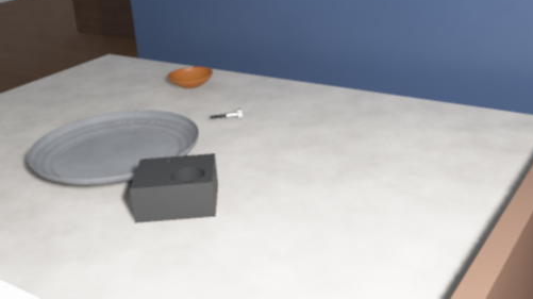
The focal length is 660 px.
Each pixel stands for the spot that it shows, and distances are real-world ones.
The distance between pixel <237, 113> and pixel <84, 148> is 9.9 inches.
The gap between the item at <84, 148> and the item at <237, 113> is 1.9 inches.
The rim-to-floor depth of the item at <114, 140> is 0.9 inches.
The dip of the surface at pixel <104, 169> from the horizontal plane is 0 deg.
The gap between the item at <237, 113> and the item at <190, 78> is 6.3 inches.
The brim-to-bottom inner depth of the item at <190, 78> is 0.9 inches.
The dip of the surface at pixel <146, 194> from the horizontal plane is 89 deg.
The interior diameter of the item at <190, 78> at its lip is 3.1 inches.
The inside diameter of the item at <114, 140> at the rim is 9.8 inches.
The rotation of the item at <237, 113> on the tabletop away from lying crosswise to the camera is 8 deg.
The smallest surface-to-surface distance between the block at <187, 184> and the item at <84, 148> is 0.2 inches.
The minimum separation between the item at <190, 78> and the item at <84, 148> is 6.1 inches.
